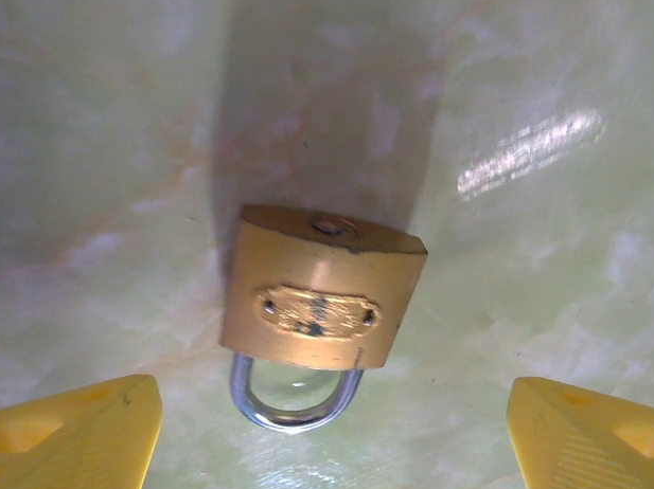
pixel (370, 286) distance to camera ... 103 mm
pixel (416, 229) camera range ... 116 mm
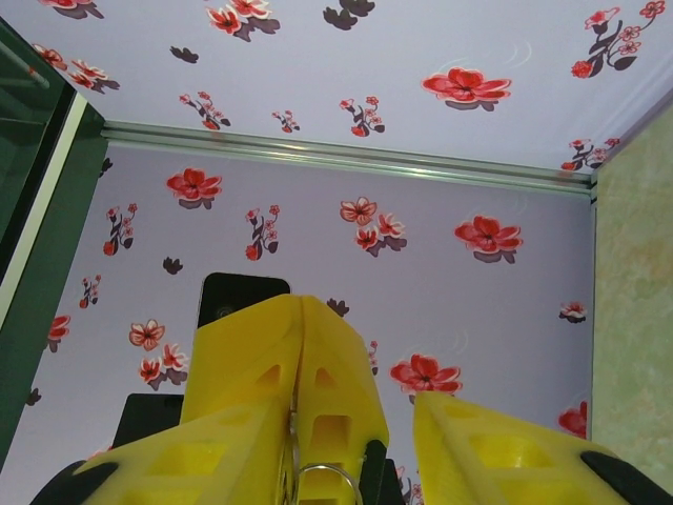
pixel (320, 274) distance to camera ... 758 mm
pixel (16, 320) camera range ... 1638 mm
